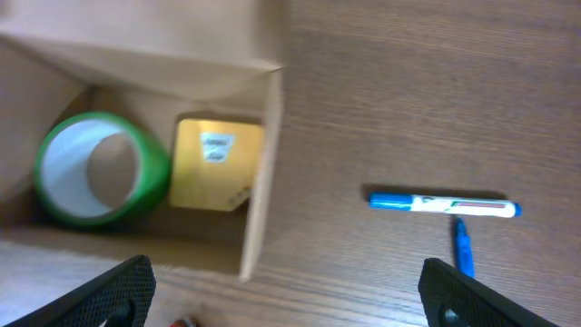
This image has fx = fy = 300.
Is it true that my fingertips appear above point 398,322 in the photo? yes
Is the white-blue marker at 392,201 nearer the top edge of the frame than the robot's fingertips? yes
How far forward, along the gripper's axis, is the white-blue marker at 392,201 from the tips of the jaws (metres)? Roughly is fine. 0.16 m
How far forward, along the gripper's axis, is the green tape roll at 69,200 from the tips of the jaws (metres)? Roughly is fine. 0.13 m
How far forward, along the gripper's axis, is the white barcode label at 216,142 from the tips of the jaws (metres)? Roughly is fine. 0.18 m
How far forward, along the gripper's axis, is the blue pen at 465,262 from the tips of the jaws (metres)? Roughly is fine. 0.14 m
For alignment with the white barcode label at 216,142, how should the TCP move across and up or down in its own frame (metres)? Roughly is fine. 0.07 m left, 0.02 m down
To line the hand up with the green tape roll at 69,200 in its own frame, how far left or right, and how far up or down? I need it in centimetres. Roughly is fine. 18 cm left, 6 cm down
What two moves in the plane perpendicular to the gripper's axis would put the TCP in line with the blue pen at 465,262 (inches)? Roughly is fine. 6 in right, 5 in down
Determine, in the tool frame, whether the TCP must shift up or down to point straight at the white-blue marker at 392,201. down
